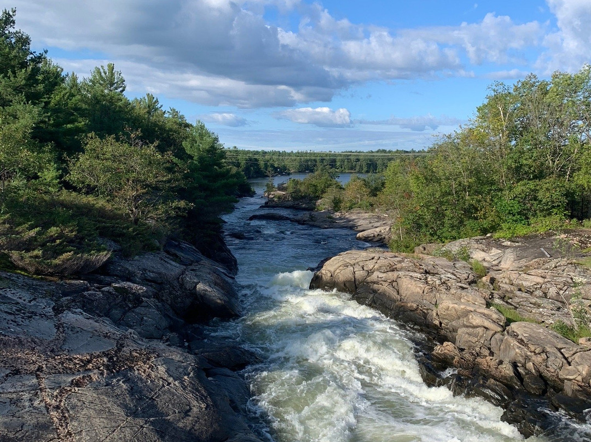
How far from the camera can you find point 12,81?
71.2 feet

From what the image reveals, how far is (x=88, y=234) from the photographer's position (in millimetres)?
16234

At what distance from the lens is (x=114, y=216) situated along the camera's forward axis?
1938 cm

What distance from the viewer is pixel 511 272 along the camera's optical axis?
17.8 meters

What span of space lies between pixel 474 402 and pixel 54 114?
24.3 metres

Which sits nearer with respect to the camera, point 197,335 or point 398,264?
point 197,335

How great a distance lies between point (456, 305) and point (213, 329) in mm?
9687

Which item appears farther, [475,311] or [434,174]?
[434,174]

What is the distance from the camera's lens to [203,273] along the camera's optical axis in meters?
19.0

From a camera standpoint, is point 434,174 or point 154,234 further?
point 434,174

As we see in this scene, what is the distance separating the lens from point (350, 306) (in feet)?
62.4

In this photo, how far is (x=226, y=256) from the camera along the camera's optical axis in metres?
27.1

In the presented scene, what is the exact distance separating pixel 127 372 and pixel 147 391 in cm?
74

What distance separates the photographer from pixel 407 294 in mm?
18297

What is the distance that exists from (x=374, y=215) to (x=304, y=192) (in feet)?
73.5

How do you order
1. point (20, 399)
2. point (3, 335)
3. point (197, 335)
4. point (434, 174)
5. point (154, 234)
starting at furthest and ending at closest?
point (434, 174) → point (154, 234) → point (197, 335) → point (3, 335) → point (20, 399)

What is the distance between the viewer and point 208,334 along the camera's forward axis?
1606 cm

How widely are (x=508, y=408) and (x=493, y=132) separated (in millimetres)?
20236

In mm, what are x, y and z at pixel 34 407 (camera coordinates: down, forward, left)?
(3513, 7730, 4916)

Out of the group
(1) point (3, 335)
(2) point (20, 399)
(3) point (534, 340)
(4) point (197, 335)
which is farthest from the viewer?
(4) point (197, 335)

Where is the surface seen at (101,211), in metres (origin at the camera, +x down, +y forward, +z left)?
(-0.42, 19.05, 9.01)

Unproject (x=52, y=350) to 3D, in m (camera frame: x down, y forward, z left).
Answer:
(3.00, 9.47, 5.60)

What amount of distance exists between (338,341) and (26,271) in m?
11.0
